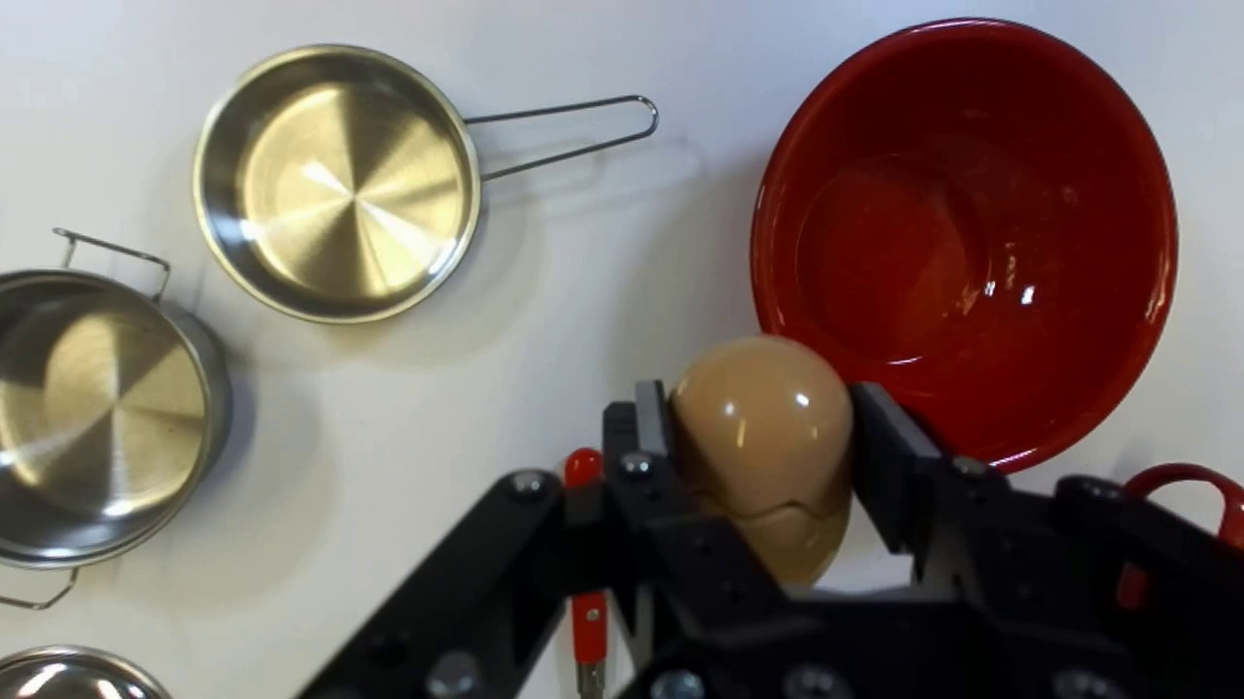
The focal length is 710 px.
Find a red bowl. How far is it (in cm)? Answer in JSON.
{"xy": [965, 219], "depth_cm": 30.5}
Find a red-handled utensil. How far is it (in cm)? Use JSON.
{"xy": [589, 615], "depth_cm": 27.7}
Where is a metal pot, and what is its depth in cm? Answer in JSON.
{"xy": [114, 380], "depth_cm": 27.8}
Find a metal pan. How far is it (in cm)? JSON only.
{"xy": [338, 178], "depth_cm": 28.0}
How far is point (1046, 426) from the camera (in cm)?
25.7
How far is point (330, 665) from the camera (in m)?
0.084
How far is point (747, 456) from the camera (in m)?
0.148
